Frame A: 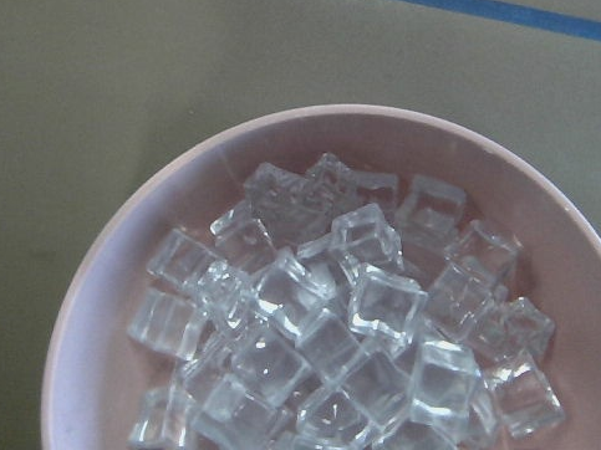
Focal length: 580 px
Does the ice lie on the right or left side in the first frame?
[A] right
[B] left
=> B
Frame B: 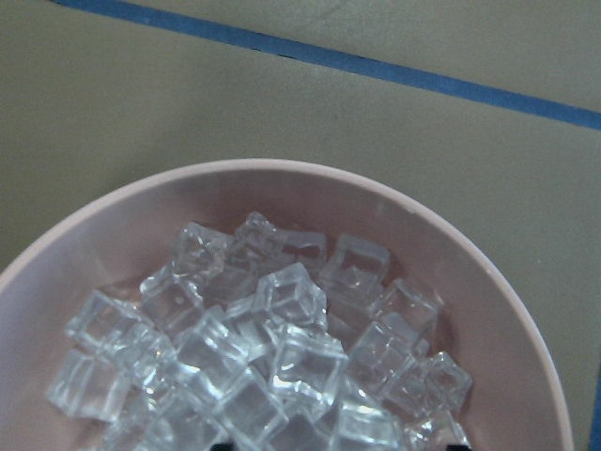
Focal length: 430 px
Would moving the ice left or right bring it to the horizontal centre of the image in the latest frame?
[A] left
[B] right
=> B
